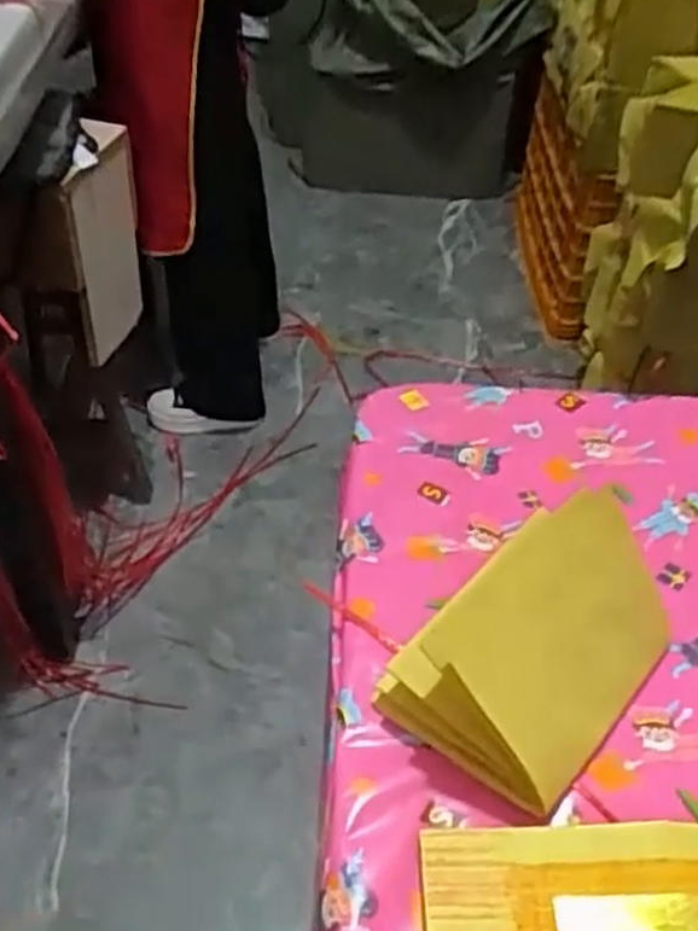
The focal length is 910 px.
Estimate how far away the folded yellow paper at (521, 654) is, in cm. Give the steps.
Opposite edges: (617, 498), (435, 751)
Actual span ≈ 18.0 cm
Span in the image = √((617 − 435)² + (751 − 498)²) = 312 px
Distance from the camera = focal length × actual span ÷ span in the image = 910 × 18.0 ÷ 312 = 52.5 cm
